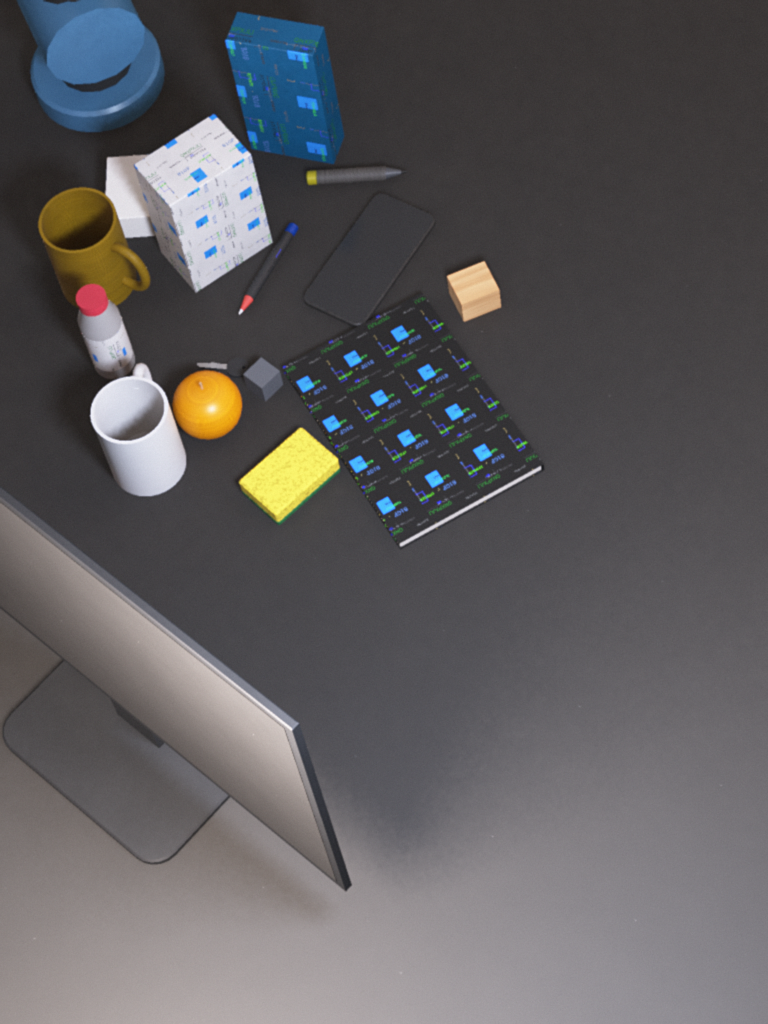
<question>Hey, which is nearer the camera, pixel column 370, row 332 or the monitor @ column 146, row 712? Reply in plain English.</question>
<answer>It's the monitor @ column 146, row 712.</answer>
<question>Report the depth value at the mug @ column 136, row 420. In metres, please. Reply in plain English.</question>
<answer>Somewhere near 2.45m.</answer>
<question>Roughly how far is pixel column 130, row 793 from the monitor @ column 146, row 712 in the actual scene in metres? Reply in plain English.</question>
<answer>0.15m or so.</answer>
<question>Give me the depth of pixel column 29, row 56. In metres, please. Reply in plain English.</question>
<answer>Approximately 2.72m.</answer>
